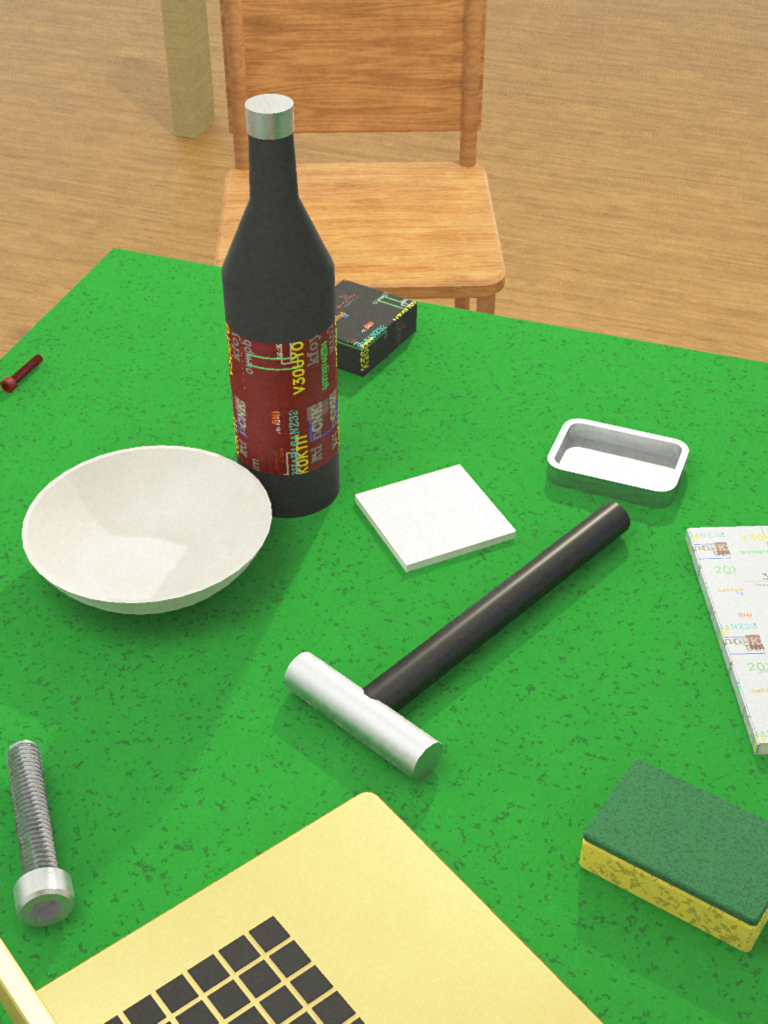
depth from camera for the spot at column 628, row 757
[cm]
=> About 85.9 cm.
Which one's further back, the bottle at column 282, row 327 or the bolt at column 20, row 374?
=> The bolt.
quick q: the spot at column 683, row 815 farther from cam than the bowl at column 147, row 528? Reply YES or NO.
=> NO.
Give me the direct distance from the bottle at column 282, row 327 to the spot at column 265, row 243. [cm]
=> About 5.7 cm.
Between the bolt at column 20, row 374 and the bowl at column 147, row 528, what's the distance in cm?
=> About 23.3 cm.
Camera-to-hammer at column 444, row 651 range in cm?
=> About 89.7 cm.
distance from camera to the spot at column 215, row 397 in cm?
=> About 115.8 cm.
